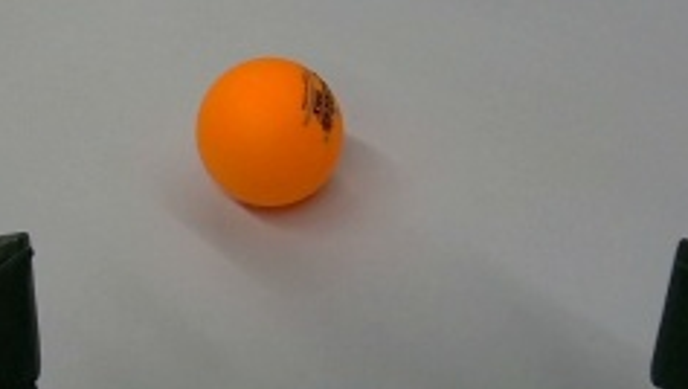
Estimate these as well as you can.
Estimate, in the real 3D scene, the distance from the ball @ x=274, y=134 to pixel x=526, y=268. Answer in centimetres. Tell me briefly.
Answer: Roughly 7.3 centimetres.
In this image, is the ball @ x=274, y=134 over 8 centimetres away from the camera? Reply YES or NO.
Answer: YES
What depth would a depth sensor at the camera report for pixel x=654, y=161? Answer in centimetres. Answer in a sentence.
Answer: That's 19.2 centimetres.
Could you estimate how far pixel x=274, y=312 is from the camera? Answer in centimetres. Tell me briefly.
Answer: Roughly 15.7 centimetres from the viewpoint.
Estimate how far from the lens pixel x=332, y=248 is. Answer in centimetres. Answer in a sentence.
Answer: It's roughly 17.0 centimetres from the lens.
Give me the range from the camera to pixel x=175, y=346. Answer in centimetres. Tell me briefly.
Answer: Depth: 15.0 centimetres.
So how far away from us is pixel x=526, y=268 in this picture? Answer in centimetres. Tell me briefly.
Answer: Around 16.7 centimetres.
